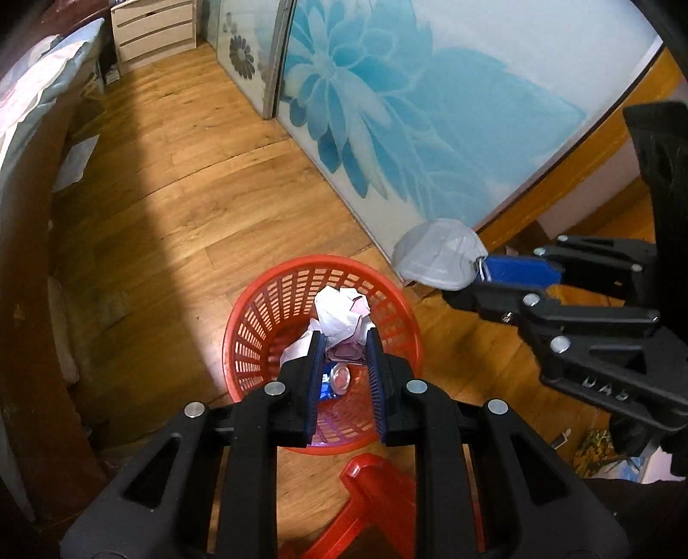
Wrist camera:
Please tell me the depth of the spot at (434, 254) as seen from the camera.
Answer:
About 0.131 metres from the camera.
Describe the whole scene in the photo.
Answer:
A black gripper reaches over a red slotted plastic basket holding crumpled white material and a few other items. The basket stands on a brown wood-look floor beside a pale panel decorated with a large blue flower. A set of light-colored drawers stands in the background, and a second black gripper-like device is at the right.
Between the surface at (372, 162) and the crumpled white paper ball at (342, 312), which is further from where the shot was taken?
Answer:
The surface at (372, 162) is further.
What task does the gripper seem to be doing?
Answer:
Handling trash in a basket
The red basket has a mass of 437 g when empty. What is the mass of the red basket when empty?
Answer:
The red basket has a mass of 437 g when empty.
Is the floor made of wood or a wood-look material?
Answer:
Yes, the floor has a wood look.
